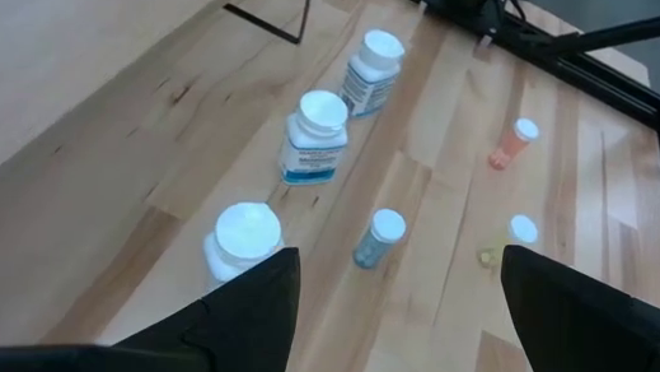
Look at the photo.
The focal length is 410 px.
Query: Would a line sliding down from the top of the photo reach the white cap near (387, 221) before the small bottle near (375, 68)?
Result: no
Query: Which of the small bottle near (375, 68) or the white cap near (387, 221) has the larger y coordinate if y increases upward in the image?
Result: the small bottle
